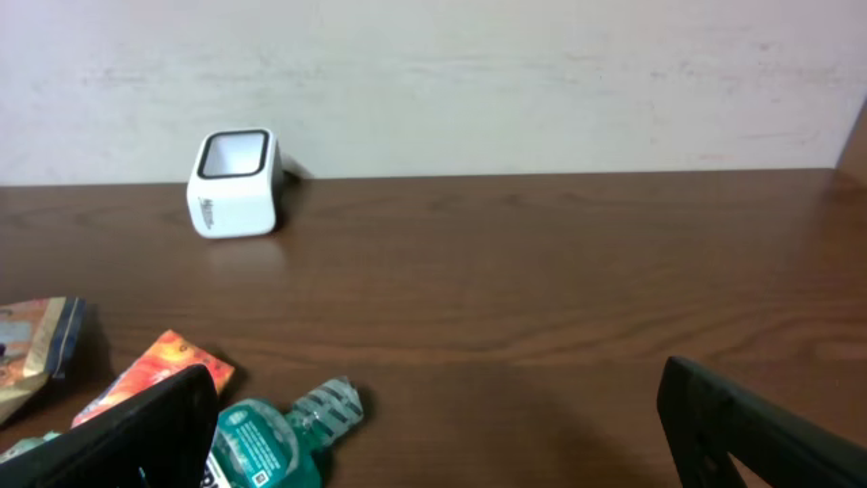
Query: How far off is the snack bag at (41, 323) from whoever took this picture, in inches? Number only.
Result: 12.1
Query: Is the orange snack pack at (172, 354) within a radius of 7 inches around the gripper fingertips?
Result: no
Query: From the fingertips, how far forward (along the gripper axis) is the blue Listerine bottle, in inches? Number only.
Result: 3.5
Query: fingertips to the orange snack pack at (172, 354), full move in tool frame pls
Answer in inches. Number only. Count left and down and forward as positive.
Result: [6.4, 4.2, 5.8]
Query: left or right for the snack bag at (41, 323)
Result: left
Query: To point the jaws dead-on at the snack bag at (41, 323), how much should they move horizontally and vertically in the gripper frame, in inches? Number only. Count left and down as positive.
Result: [10.8, 4.3]
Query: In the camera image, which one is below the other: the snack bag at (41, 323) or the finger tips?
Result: the finger tips
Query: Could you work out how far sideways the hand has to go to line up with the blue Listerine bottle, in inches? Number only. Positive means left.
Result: 3.3
